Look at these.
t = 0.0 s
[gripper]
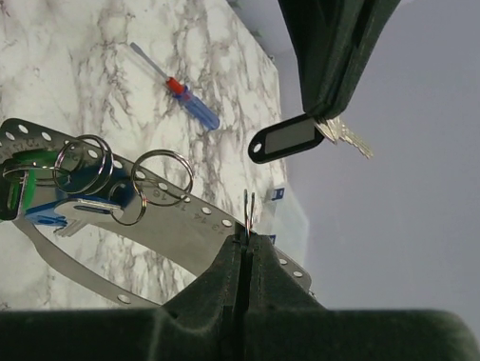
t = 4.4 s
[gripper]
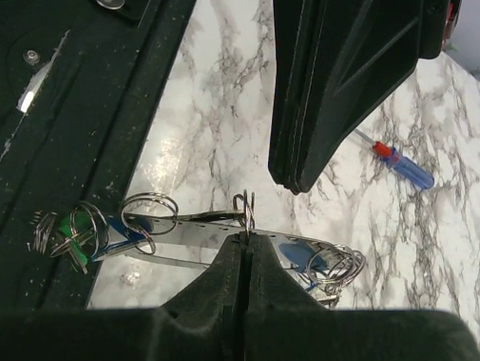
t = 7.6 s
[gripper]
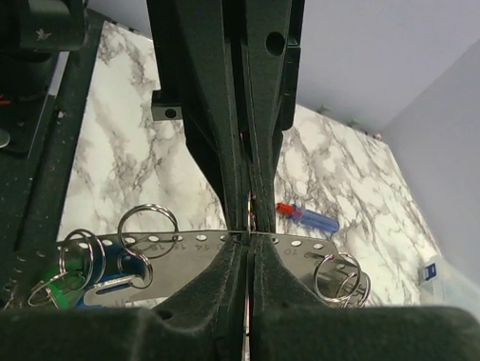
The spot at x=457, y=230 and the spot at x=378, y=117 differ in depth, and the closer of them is the spot at x=457, y=230.
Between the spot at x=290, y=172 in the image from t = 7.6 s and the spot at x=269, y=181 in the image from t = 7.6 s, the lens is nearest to the spot at x=269, y=181 in the image from t = 7.6 s.
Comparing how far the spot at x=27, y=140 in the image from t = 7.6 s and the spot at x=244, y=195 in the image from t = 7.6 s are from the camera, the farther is the spot at x=27, y=140 in the image from t = 7.6 s.
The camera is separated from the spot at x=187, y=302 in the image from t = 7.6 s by 81 mm.
